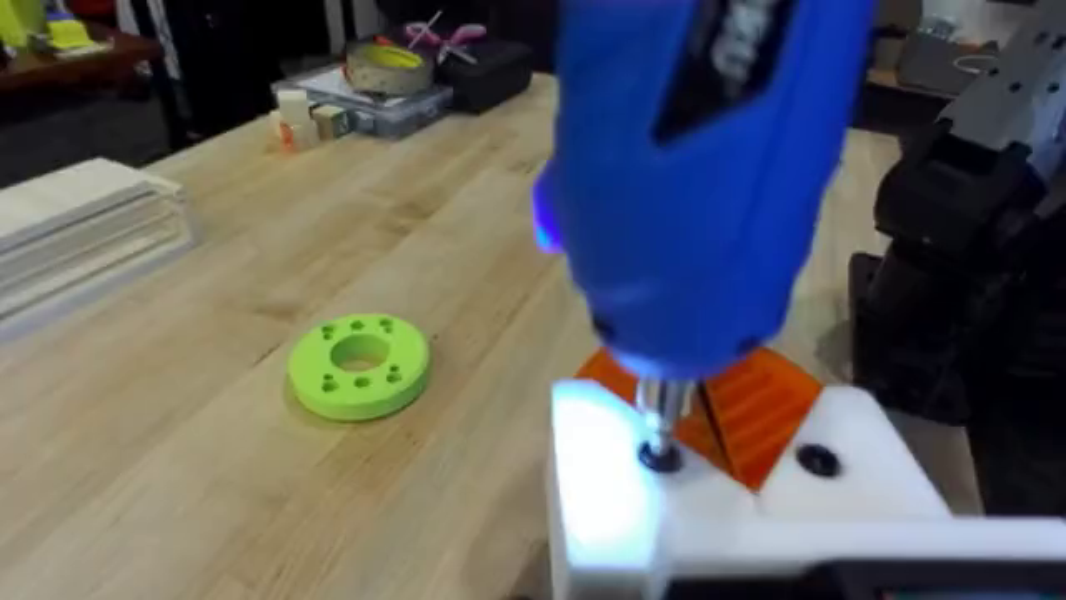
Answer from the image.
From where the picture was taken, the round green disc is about 41.0 centimeters away.
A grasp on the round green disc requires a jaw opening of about 8.6 centimeters.
